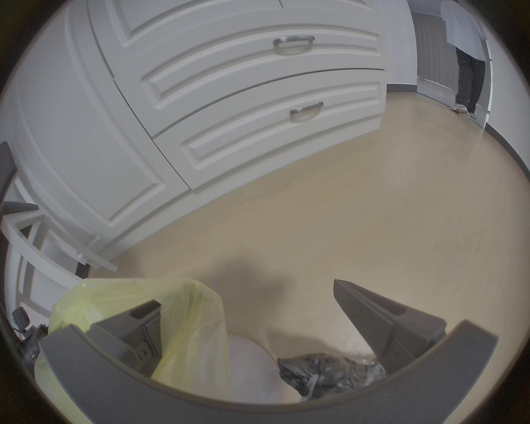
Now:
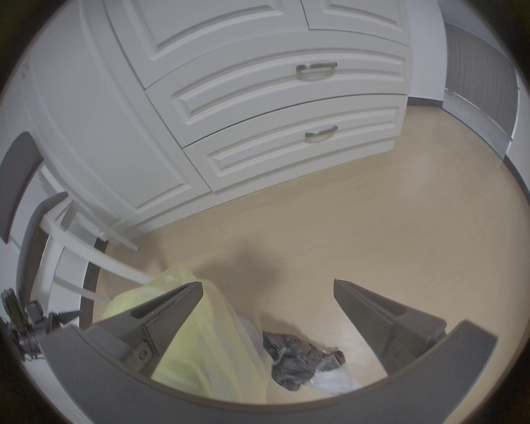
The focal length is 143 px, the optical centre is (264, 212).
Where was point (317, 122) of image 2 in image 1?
[301, 98]
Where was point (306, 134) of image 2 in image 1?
[291, 112]
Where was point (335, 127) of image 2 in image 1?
[321, 103]
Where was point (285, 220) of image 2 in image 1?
[280, 211]
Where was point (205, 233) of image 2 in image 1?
[187, 240]
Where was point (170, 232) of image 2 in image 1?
[150, 245]
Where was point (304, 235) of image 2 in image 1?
[307, 223]
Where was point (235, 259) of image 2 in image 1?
[225, 265]
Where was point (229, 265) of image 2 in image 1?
[219, 274]
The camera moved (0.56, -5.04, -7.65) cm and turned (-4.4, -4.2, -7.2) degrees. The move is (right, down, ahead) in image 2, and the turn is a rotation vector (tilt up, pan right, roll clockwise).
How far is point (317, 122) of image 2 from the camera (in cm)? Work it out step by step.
Match in image 1: (301, 98)
Lens distortion: too large to triangulate
Depth ≈ 36.0 cm
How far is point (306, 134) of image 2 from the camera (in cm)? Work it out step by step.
Match in image 1: (291, 112)
Lens distortion: too large to triangulate
Depth ≈ 38.2 cm
